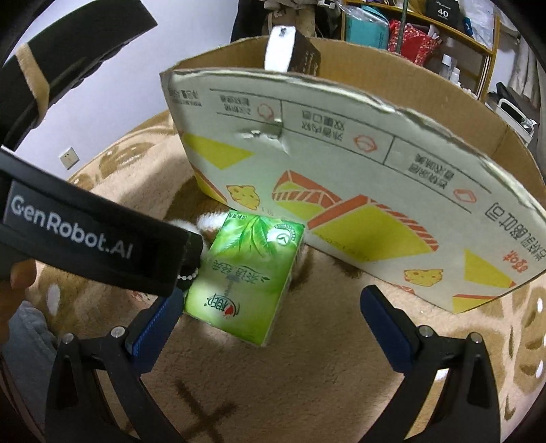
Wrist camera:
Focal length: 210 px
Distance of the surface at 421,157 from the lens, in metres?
0.053 metres or so.
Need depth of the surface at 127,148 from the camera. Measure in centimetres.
About 25.9 centimetres.
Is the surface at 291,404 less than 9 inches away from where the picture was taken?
yes
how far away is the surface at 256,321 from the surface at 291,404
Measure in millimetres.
I get 61 millimetres.
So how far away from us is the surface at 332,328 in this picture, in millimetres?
116 millimetres, roughly.
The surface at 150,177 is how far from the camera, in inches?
7.8 inches, roughly.
